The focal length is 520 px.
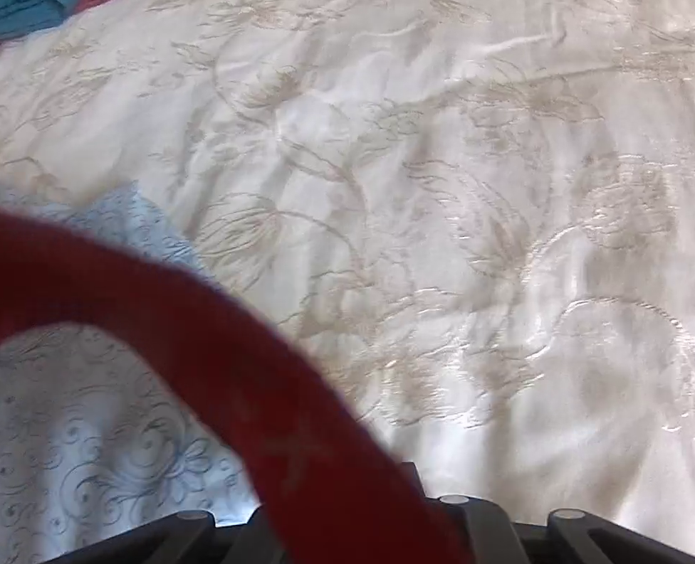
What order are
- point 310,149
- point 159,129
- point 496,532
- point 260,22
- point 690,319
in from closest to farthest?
1. point 496,532
2. point 690,319
3. point 310,149
4. point 159,129
5. point 260,22

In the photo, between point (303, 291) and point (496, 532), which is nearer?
point (496, 532)

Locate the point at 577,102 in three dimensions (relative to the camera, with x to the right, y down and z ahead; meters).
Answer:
(0.117, -0.097, 0.248)

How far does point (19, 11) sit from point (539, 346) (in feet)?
1.766

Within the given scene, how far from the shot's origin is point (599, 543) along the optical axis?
7.5 cm

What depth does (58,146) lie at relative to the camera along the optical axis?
0.277 meters

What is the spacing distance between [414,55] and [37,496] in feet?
0.923

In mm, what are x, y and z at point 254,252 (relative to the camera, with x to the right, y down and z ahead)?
(-38, -12, 216)

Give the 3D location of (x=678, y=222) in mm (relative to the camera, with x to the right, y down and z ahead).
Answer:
(143, -30, 200)

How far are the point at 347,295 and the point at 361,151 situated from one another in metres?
0.078

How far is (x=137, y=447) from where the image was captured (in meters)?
0.163

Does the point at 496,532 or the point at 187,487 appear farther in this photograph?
the point at 187,487

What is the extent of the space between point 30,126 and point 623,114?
0.351 meters

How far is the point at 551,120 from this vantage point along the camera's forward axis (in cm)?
24.3

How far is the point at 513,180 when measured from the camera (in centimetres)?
22.4

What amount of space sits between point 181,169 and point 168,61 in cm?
10.8

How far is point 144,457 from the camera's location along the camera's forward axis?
0.160 m

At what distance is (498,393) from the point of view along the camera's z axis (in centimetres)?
17.1

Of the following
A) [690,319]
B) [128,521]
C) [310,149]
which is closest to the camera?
[128,521]

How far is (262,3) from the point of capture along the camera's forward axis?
33.6cm

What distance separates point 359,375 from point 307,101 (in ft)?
0.509

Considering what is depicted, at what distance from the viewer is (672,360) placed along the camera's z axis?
0.552ft
